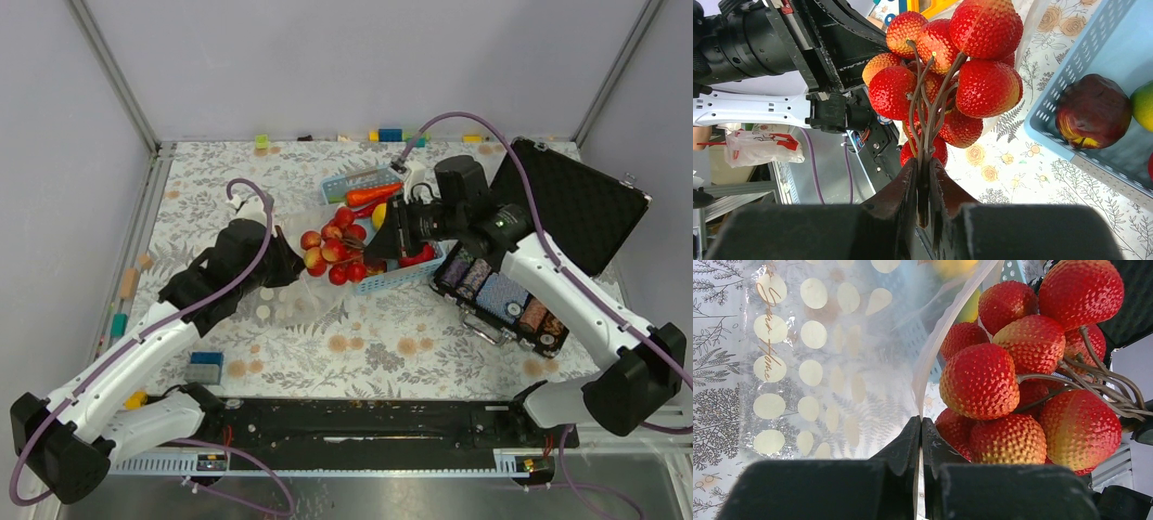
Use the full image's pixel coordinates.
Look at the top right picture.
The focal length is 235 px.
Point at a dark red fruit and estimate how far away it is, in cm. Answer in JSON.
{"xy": [1093, 111], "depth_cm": 24.8}
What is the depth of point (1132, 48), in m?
0.289
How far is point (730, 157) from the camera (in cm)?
63.7
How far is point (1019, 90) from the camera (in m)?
0.156
